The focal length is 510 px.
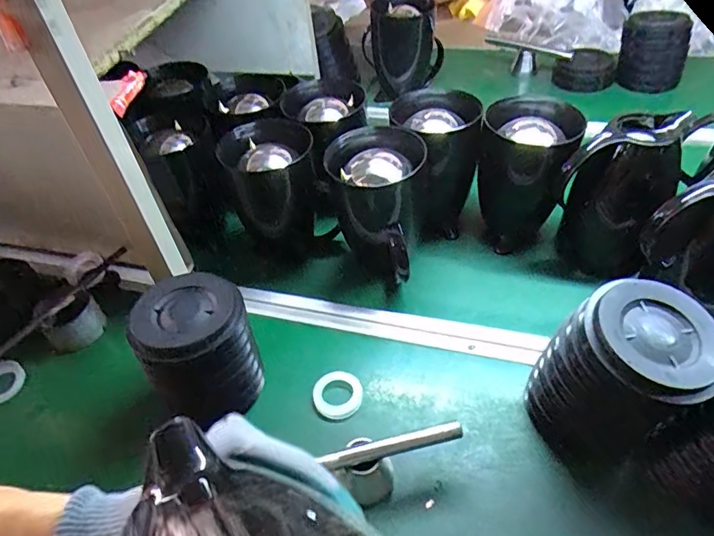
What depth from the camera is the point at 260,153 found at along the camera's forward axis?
69.8 centimetres

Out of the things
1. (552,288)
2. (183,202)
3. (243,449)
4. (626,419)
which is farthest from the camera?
(183,202)

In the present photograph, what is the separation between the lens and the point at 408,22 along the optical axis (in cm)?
104.2

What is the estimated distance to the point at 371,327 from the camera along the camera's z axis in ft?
2.231

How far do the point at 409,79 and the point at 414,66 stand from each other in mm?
33

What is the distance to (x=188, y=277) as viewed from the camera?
58.2 cm

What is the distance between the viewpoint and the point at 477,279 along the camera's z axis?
2.491ft

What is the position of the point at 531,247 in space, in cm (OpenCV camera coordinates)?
(25.9, -3.1, 75.2)

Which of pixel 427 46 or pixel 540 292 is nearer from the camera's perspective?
pixel 540 292

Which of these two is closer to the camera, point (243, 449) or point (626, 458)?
point (243, 449)

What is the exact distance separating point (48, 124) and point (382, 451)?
53.8 centimetres

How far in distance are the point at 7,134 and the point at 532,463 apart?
0.762 meters

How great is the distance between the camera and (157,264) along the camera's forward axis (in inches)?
33.93

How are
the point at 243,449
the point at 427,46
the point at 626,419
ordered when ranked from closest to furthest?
the point at 243,449
the point at 626,419
the point at 427,46

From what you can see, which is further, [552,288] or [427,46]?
[427,46]

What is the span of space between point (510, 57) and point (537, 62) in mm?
85

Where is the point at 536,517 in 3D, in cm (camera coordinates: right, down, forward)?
(17.7, 24.6, 49.8)

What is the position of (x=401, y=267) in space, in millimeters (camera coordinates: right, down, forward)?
(59, 0, 672)

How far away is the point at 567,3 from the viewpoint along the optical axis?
1.717m

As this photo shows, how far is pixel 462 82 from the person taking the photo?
3.938 ft

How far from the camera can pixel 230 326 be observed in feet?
1.715

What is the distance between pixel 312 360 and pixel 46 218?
515 mm

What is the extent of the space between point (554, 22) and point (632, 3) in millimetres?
236
